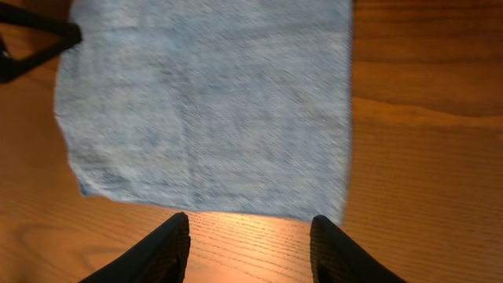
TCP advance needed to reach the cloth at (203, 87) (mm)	155
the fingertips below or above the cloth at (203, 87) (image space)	below
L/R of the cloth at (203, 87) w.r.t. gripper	left
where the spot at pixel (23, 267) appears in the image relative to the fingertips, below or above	below
